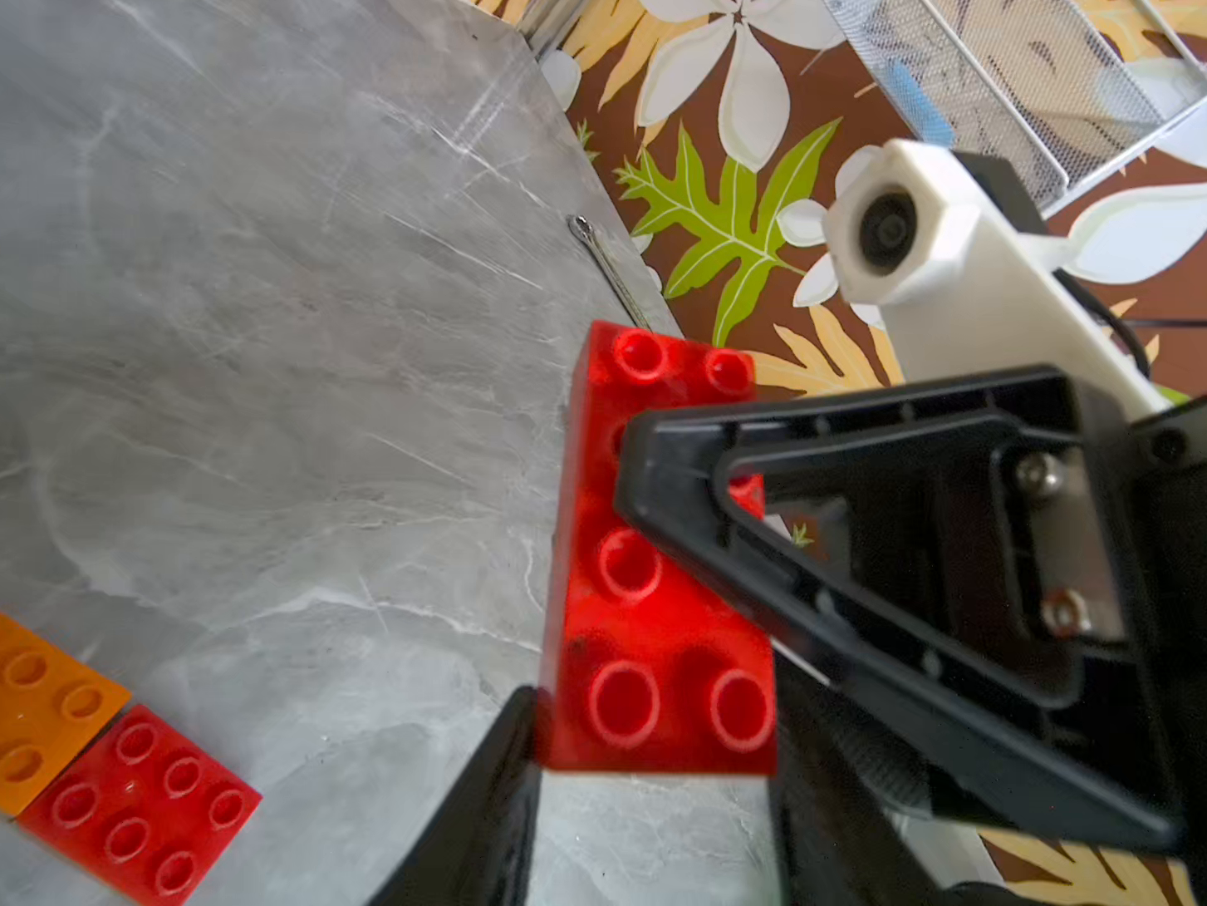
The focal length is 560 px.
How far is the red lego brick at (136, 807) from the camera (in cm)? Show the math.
Real size ≈ 4.8 cm
Edge pixels: (75, 761), (212, 865)
Size in pixels = √((212 − 75)² + (865 − 761)²) = 172 px
Distance = focal length × real size ÷ size in pixels = 560 × 4.8 ÷ 172 = 15.6 cm
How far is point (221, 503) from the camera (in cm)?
22.4
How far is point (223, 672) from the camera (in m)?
0.203
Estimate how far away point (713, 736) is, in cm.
7.9
